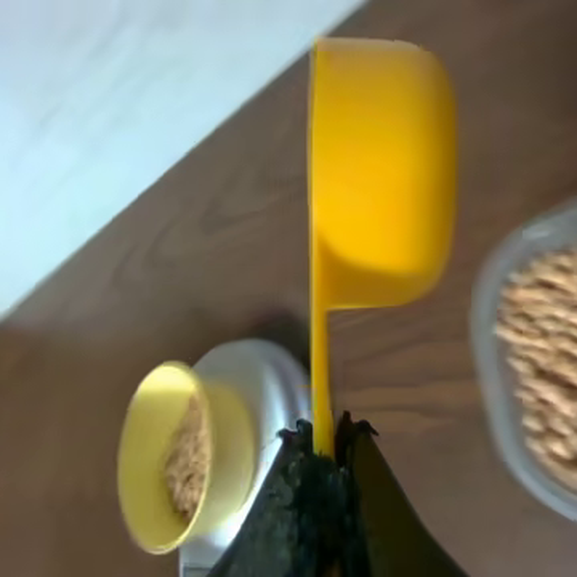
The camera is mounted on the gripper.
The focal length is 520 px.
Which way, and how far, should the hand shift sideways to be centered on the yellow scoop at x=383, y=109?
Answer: 0.5 inches right.
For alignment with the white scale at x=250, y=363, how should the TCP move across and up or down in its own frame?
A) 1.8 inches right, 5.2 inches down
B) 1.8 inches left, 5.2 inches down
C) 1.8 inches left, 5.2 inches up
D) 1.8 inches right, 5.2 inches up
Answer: B
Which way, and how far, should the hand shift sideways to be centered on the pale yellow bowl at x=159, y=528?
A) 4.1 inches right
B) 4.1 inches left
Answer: B
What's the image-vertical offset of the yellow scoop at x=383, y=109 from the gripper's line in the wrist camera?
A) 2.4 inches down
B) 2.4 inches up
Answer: B
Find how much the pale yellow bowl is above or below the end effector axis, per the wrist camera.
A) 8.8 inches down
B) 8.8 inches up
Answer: A
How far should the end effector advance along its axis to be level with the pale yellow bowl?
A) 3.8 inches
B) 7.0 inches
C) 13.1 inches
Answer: B
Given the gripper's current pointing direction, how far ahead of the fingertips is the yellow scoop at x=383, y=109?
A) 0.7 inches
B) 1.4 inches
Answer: B
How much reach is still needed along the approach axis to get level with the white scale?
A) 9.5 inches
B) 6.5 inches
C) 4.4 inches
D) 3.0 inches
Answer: A
